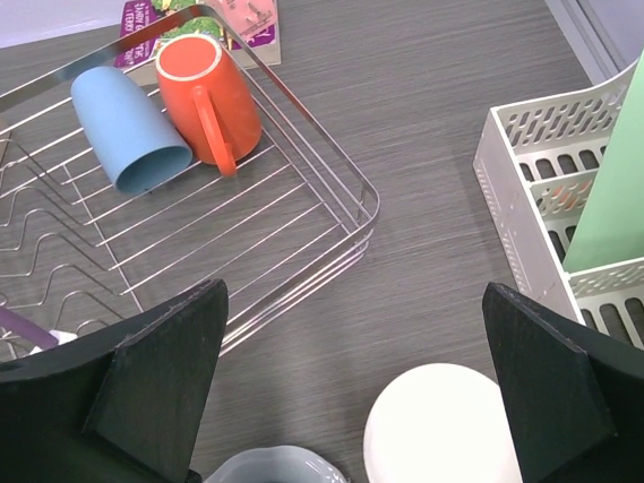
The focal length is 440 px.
I need the dish rack at x=92, y=253 at the orange mug. Do I move it left or right in the picture?
[A] left
[B] right
B
To land on the dish rack at x=92, y=253, should the orange mug move up or down on screen?
[A] down
[B] up
A
Does the light blue cup come in narrower than 8.6 cm?
[A] Yes
[B] No
A
With fingers that open to 3 cm, is the orange mug narrow enough for the gripper to close around it?
[A] Yes
[B] No
B
If the robot picked up the light blue cup, which way would it have to carry it in the image to reach the dish rack at x=92, y=253, down or up?
[A] up
[B] down
B
